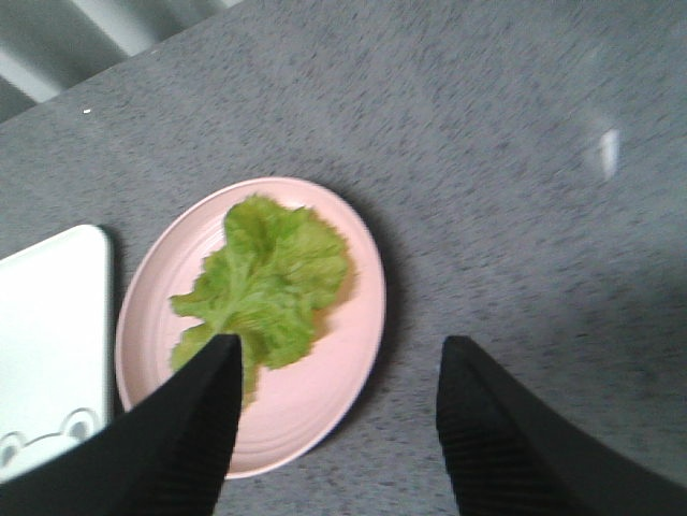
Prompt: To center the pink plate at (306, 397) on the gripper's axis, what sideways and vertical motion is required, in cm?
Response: left: 2.1 cm, down: 13.6 cm

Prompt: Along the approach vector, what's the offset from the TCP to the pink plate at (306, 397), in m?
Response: around 0.171 m

